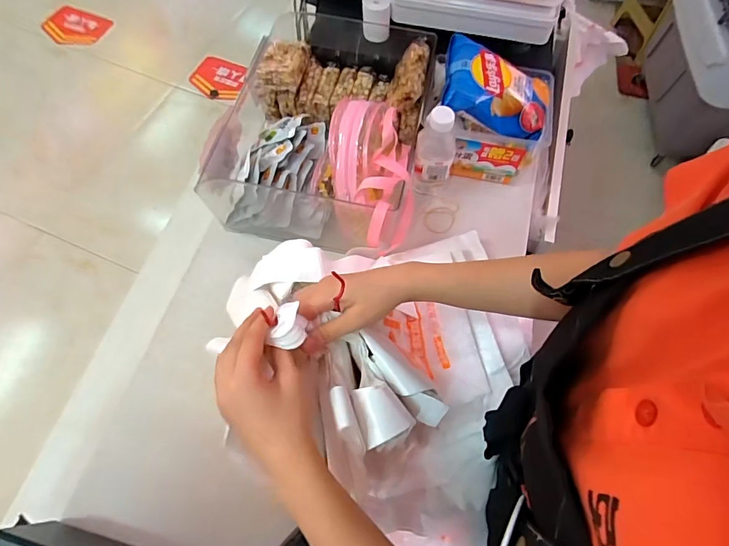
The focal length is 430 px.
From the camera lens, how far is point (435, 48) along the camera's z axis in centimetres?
64.4

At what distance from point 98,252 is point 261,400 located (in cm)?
140.3

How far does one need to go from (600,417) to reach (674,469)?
62 millimetres

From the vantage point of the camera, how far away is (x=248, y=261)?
67.7 centimetres

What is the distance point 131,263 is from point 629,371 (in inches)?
59.33

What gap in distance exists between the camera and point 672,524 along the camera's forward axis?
16.4 cm

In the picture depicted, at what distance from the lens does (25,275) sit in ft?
4.70

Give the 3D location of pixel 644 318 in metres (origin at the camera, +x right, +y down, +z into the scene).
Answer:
(0.159, 0.026, 0.237)

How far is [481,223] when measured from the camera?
668mm

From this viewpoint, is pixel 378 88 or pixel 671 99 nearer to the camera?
pixel 378 88

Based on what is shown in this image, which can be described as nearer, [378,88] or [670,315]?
[670,315]

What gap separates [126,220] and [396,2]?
3.973ft

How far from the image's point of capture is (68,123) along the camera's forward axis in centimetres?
167.0

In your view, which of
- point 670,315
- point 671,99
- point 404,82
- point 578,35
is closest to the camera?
point 670,315

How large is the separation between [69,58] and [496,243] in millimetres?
1913

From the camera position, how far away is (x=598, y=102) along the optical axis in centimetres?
168.9

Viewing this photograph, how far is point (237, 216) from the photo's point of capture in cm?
64.2

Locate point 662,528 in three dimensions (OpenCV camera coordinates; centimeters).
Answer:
(11.9, 10.2, 16.6)

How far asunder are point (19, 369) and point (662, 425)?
1.58 m

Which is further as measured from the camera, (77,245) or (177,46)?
(177,46)

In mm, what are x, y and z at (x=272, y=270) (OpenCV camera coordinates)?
(-106, -3, 515)

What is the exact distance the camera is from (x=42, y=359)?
51.76 inches

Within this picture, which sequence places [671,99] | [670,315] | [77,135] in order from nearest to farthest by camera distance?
[670,315]
[671,99]
[77,135]
